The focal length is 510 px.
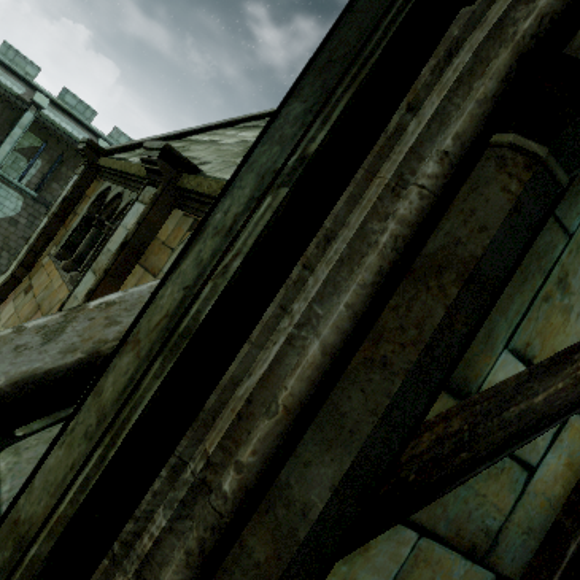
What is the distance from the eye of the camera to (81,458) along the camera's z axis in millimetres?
1134

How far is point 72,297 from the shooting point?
6435mm

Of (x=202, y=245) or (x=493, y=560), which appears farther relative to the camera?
(x=493, y=560)

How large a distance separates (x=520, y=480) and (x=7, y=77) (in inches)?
1034

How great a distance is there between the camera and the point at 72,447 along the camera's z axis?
3.91 feet

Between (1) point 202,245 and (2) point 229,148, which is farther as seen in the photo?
(2) point 229,148

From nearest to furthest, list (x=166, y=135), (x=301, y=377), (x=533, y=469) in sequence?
(x=301, y=377)
(x=533, y=469)
(x=166, y=135)

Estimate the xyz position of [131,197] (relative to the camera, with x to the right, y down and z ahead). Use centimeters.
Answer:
(-266, -155, 802)

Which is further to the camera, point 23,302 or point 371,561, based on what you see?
point 23,302

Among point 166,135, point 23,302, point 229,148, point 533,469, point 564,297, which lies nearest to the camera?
point 564,297

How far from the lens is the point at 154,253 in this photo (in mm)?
6236

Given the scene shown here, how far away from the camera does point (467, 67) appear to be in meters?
1.24

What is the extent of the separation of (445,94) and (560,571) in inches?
78.1

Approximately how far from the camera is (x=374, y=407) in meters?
1.14

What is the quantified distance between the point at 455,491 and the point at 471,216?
3.78 feet

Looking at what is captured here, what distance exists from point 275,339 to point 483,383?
35.3 inches

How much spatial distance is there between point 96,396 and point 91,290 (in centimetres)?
520

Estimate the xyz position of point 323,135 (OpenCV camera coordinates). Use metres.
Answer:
(0.07, -0.36, 1.16)

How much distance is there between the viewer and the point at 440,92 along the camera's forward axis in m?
1.24

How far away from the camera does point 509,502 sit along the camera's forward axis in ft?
7.06

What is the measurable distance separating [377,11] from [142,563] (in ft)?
4.58

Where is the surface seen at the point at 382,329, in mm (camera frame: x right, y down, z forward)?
(190, 80, 1181)

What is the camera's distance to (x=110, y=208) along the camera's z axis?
348 inches
